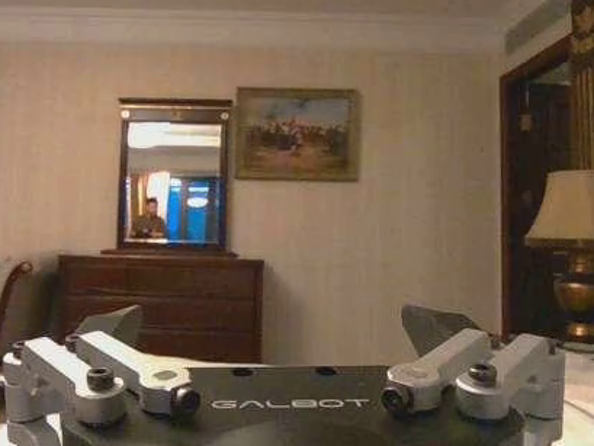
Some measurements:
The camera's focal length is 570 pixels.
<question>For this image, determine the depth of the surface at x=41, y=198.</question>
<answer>11.3 ft.</answer>
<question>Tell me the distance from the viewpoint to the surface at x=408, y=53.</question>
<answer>12.2 ft.</answer>
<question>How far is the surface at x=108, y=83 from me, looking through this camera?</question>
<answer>11.5 ft.</answer>
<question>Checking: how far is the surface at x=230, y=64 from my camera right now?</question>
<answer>11.8 ft.</answer>
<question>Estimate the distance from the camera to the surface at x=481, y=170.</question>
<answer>12.3 ft.</answer>
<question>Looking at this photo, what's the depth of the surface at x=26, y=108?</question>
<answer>11.3 ft.</answer>
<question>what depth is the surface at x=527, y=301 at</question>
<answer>11.4 ft.</answer>
